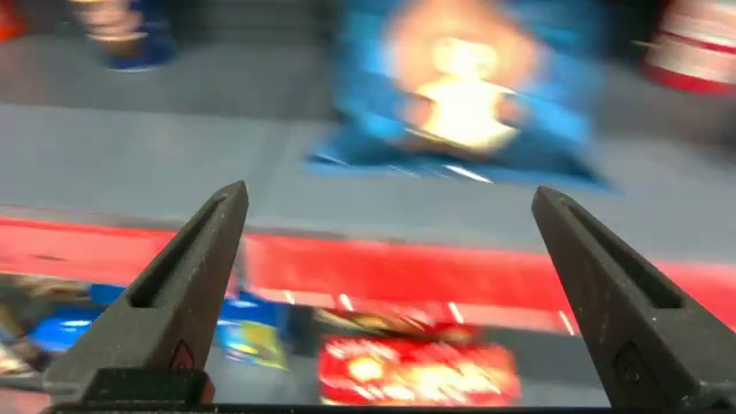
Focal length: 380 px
Prompt: What distance separates the spot at pixel (339, 359) from the camera (millimeters)? Roughly is fine.
Response: 479 mm

Prompt: What distance separates the blue snack bag located at (461, 93) from the camera (millimeters)? Roughly is fine.
Response: 232 mm

Prompt: What distance separates the spot at pixel (81, 355) from the camera (millimeters)? Roughly is fine.
Response: 65 mm

